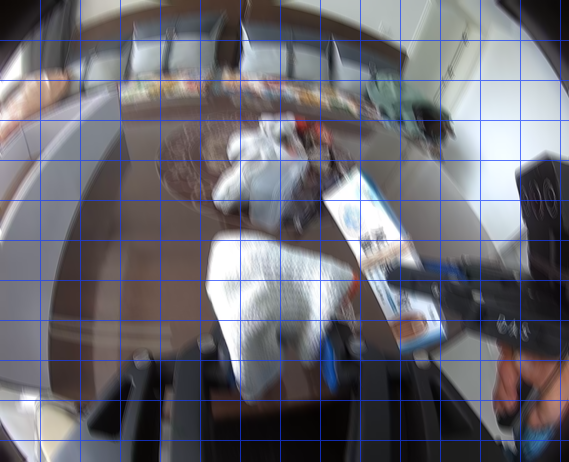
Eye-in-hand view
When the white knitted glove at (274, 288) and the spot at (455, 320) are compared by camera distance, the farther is the spot at (455, 320).
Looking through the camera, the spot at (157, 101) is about 44 cm away.
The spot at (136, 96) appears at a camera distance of 62 cm.
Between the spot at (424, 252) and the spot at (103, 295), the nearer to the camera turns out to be the spot at (103, 295).
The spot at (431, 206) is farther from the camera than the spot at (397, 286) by 26 cm.
